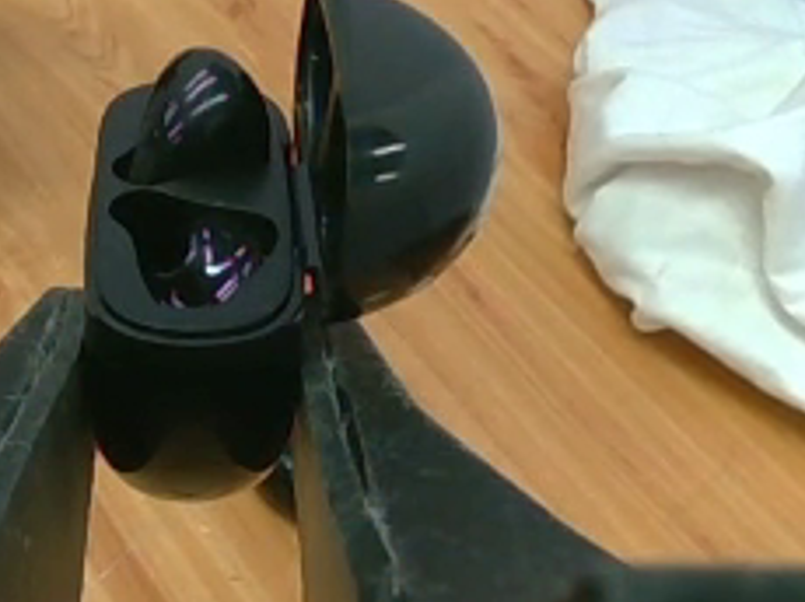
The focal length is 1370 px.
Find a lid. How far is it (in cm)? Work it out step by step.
Position in the image: (393, 103)
Edges: (299, 145), (495, 145)
Size in pixels = 495 - 299 = 196 px
True size ≈ 1.9 cm
Depth = focal length * true size / size in pixels = 1370 * 1.9 / 196 = 13.3 cm
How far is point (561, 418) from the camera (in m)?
0.458
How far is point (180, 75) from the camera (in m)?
0.142
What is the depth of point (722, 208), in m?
0.495
